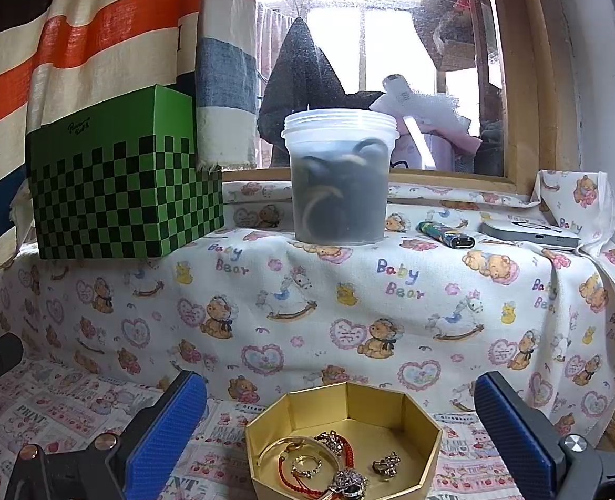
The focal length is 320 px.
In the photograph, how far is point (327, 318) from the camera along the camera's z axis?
0.802 ft

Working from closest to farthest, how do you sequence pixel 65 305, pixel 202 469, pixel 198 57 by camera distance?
1. pixel 202 469
2. pixel 198 57
3. pixel 65 305

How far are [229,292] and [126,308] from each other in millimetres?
115

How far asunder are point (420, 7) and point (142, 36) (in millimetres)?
403

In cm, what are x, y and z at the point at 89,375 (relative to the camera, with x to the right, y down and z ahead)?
(-25.6, 13.4, 28.9)

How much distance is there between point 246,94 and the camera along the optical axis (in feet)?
0.920

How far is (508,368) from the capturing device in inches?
8.76

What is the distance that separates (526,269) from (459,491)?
0.172m

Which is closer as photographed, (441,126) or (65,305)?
(65,305)

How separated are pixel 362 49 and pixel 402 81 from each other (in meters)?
0.089

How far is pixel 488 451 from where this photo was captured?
185 millimetres

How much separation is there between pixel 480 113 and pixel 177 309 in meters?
0.456

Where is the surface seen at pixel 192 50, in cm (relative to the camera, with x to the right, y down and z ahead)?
(-13.4, -22.4, 29.5)

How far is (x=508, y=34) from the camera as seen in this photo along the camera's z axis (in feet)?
0.985

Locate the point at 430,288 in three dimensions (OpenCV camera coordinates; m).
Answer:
(0.088, 0.027, 0.219)

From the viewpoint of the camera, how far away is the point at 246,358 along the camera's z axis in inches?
10.12

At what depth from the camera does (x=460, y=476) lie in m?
0.165

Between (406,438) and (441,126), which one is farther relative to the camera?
(441,126)

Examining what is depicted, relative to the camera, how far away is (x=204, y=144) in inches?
10.35

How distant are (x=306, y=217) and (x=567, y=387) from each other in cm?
30.1

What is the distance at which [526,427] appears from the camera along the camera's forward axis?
2.42 inches

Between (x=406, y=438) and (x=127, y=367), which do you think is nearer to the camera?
(x=406, y=438)

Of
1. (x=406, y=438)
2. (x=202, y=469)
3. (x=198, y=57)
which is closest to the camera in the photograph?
(x=202, y=469)
